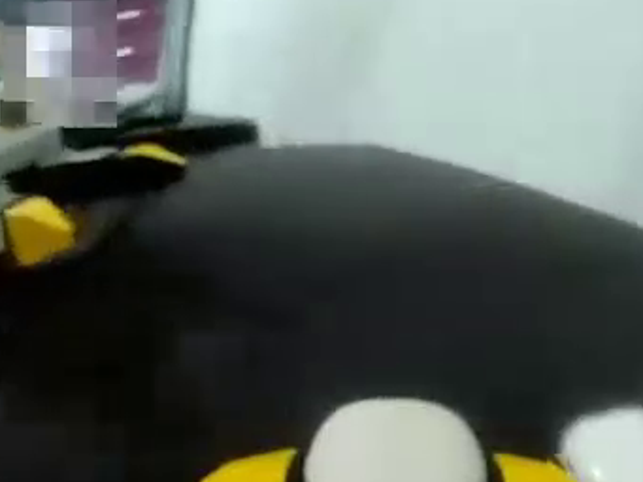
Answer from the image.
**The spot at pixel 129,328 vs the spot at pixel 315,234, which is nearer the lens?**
The spot at pixel 129,328

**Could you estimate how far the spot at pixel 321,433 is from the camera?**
101 millimeters

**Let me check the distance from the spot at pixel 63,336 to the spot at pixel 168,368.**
76 millimeters

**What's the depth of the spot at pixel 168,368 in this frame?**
162 millimeters

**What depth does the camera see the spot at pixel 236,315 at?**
205 millimeters

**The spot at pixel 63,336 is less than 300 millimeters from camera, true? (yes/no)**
Yes

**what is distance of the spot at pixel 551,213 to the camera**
417 millimeters

